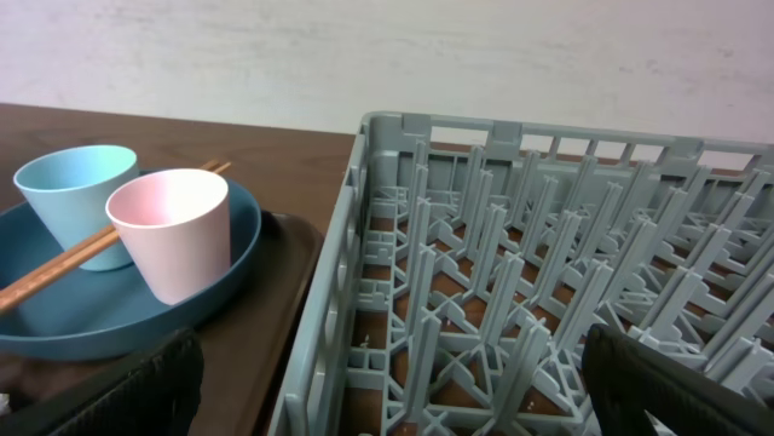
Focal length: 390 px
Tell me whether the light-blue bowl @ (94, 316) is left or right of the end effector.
left
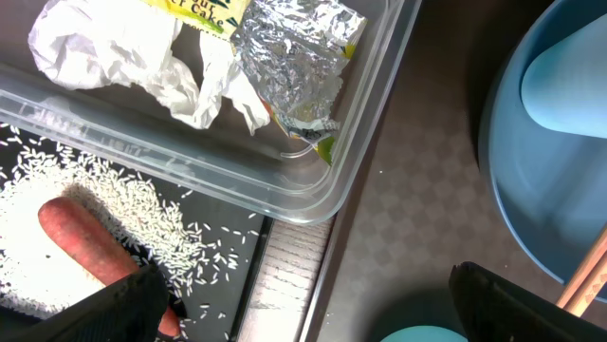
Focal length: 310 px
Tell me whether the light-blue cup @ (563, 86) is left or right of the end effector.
right
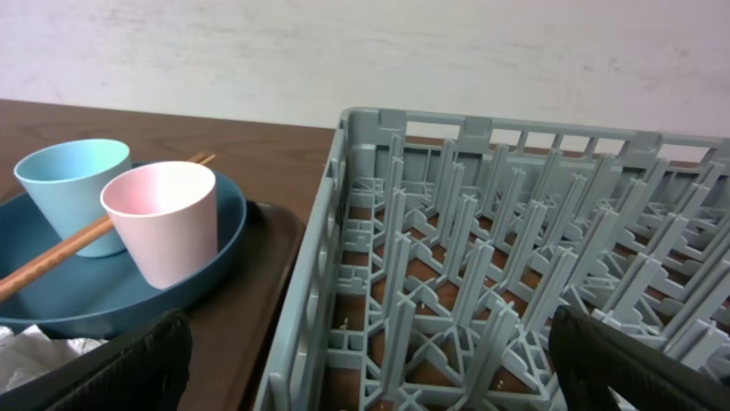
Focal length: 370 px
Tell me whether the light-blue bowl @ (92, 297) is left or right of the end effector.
left
